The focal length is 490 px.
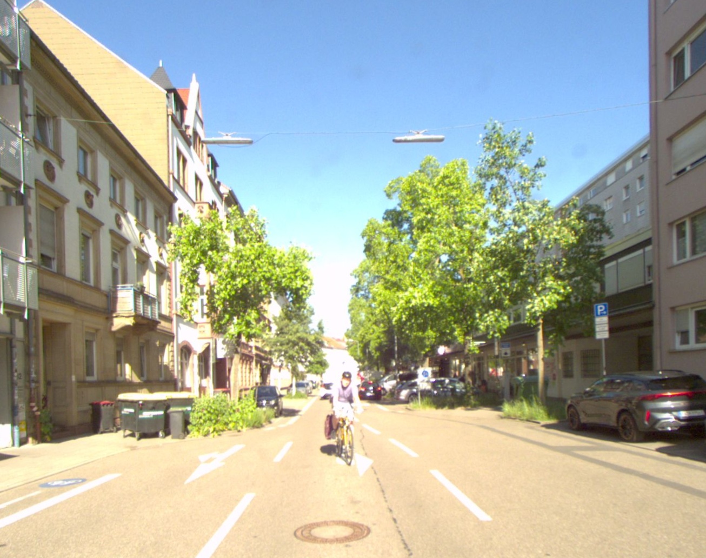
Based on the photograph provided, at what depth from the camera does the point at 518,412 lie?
58.6 feet

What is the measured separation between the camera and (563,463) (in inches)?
356

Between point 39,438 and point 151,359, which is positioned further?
point 151,359

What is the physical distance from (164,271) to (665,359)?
21.2 metres

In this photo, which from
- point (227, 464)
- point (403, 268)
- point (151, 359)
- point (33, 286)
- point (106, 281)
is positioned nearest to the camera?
point (227, 464)

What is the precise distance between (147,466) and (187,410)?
5243 mm

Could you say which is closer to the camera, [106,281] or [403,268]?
[106,281]

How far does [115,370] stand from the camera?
17.6m

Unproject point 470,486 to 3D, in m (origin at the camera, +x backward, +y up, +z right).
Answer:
(-7.13, -3.15, 1.80)

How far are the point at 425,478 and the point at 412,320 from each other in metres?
17.7

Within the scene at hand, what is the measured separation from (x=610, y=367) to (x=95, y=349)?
80.0ft

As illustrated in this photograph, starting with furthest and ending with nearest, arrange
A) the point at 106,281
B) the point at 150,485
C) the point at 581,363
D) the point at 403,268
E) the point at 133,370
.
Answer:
the point at 403,268 → the point at 581,363 → the point at 133,370 → the point at 106,281 → the point at 150,485

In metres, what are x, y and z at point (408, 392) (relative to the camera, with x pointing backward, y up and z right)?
(-29.28, -6.87, 3.34)

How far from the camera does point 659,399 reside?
10409 mm

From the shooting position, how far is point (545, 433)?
14.1 metres

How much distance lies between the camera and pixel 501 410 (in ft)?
70.7

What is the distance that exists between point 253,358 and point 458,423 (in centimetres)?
3278

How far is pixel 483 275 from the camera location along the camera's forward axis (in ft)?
63.9

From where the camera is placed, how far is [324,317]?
41.9 m

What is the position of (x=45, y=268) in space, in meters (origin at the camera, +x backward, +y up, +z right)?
(-14.78, 0.28, -9.27)

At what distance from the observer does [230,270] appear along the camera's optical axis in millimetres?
16216

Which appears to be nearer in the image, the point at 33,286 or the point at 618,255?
the point at 33,286

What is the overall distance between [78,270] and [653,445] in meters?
16.9
